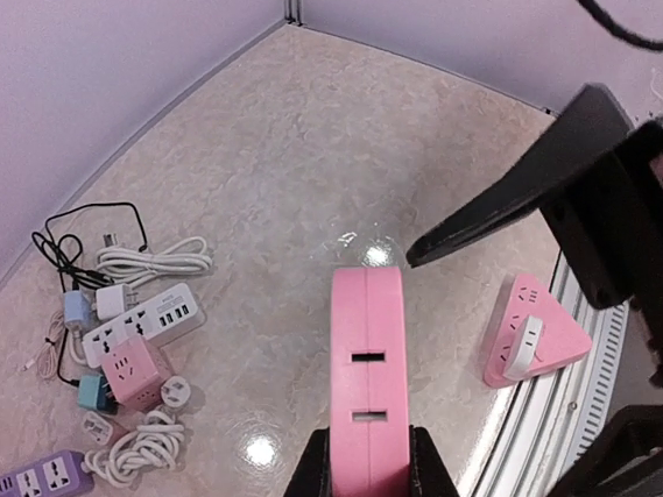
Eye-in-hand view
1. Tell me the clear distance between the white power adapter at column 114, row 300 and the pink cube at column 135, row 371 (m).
Around 0.06 m.
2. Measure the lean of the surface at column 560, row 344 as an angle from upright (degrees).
Around 79°.
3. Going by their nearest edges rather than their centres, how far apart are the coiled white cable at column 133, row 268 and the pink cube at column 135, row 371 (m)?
Around 0.10 m.
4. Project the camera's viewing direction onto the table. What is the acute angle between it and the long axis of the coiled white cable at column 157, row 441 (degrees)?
Around 58°.
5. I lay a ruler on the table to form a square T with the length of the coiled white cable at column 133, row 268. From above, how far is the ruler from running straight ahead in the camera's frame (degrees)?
Around 9°.
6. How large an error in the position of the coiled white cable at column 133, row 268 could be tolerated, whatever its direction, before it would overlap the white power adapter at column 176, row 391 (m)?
Around 0.14 m.
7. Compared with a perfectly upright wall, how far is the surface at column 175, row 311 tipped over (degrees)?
Around 85°.
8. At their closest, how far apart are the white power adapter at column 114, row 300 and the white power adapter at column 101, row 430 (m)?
Around 0.12 m.
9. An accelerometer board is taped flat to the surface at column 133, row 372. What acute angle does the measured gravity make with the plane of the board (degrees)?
Around 89°.
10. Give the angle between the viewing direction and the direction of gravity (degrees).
Around 32°.
